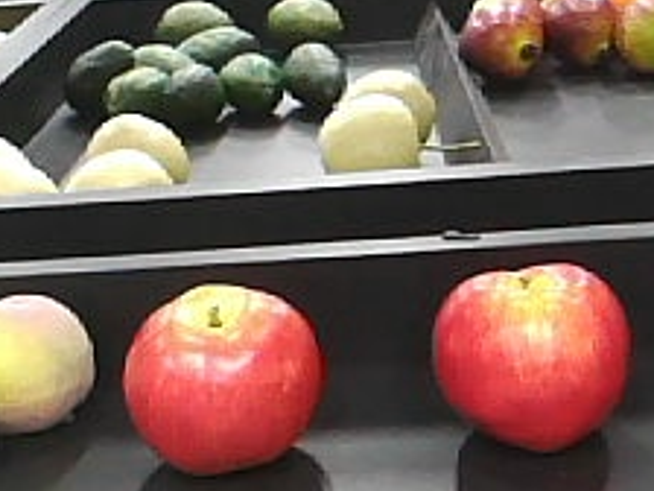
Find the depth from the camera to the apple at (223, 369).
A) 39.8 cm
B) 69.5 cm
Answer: B
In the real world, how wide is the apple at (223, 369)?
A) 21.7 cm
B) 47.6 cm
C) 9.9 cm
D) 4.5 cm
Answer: C
